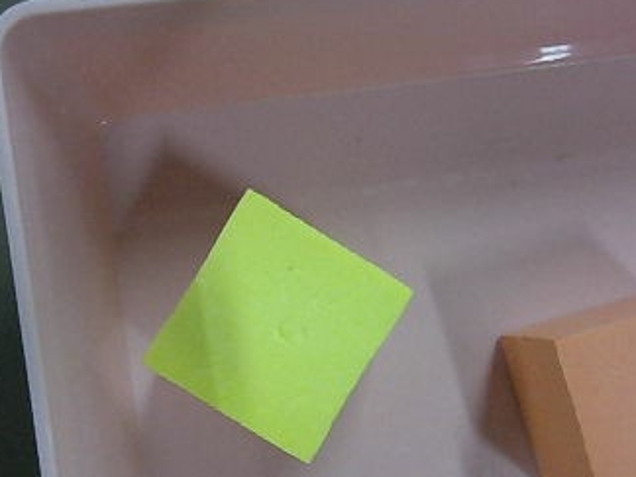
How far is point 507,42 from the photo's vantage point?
12.74 inches

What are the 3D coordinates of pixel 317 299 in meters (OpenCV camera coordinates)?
(0.000, 0.019, 0.283)

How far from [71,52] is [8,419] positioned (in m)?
0.143

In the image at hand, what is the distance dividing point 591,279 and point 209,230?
14.7 cm

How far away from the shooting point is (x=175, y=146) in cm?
34.3

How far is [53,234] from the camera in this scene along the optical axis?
0.264m

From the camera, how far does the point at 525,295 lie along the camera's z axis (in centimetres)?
34.6

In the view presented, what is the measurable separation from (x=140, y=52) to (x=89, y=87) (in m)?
0.033

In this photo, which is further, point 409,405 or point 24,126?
point 409,405

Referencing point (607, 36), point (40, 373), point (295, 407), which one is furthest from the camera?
point (607, 36)

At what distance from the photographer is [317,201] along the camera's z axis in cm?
34.5

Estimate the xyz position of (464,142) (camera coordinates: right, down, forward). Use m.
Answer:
(0.056, -0.037, 0.350)

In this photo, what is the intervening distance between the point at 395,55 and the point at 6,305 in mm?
168

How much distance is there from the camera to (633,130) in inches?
13.93

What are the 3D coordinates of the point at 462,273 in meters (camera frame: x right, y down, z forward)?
(0.055, 0.013, 0.346)

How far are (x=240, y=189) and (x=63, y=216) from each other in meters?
0.083

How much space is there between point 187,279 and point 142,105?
65 mm

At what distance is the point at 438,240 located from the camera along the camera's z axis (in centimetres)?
34.6

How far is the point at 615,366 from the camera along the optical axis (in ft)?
0.938

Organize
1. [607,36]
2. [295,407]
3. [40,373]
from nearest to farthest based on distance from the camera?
[40,373] < [295,407] < [607,36]

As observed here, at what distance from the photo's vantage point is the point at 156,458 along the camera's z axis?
13.11 inches

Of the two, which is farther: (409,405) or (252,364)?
(409,405)

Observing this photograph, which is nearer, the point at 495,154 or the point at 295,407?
the point at 295,407
